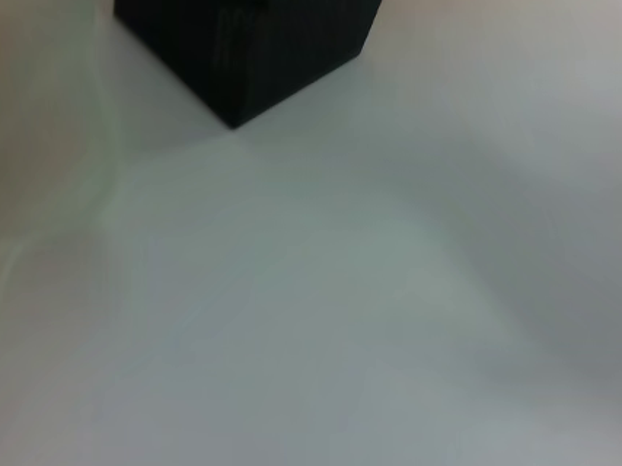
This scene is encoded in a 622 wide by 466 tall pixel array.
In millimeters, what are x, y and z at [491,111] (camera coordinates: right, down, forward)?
(71, -48, 356)

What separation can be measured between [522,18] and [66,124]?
0.668 feet

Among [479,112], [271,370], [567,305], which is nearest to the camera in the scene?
[271,370]

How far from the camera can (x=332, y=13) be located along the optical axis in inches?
12.22

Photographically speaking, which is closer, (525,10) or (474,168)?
(474,168)

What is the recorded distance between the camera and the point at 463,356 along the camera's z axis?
29.2 centimetres

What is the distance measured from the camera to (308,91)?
13.33 inches

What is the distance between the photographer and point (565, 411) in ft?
0.953

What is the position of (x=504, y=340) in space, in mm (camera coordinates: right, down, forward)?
(63, 35, 299)

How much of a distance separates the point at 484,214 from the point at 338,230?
57mm

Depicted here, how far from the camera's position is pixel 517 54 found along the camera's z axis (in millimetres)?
377

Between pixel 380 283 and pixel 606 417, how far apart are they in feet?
0.269

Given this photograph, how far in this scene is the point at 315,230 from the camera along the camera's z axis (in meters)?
0.304

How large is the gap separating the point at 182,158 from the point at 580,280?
0.478 feet

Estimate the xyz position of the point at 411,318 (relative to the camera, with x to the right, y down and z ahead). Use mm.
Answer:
(33, 28, 295)

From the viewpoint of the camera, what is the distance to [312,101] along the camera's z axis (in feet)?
1.103

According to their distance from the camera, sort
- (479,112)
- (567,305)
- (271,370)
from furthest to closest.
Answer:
1. (479,112)
2. (567,305)
3. (271,370)

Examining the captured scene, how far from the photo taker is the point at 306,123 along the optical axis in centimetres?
32.9

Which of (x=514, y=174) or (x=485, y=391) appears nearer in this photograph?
(x=485, y=391)

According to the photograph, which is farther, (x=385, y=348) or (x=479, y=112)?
(x=479, y=112)

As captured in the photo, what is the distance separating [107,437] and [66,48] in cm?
14.6

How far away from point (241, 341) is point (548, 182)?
0.140 metres

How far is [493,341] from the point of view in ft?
0.978
